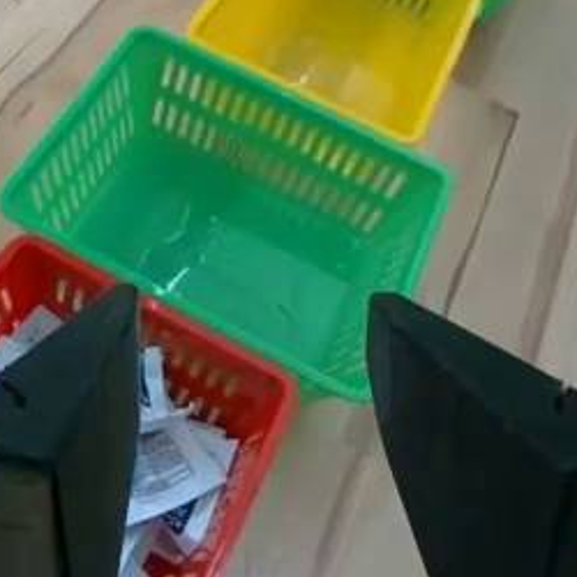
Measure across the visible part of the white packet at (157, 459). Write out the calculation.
Real size ≈ 2.4 cm
Edge pixels: (146, 434), (178, 503)
Size in pixels = √((178 − 146)² + (503 − 434)²) = 76 px
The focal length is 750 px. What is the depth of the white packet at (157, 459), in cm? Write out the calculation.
Depth = focal length × real size / size in pixels = 750 × 2.4 / 76 = 23.7 cm
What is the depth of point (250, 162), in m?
0.352
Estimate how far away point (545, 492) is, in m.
0.062
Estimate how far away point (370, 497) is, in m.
0.292
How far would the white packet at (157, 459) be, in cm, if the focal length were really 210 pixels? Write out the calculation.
Depth = focal length × real size / size in pixels = 210 × 2.4 / 76 = 6.6 cm
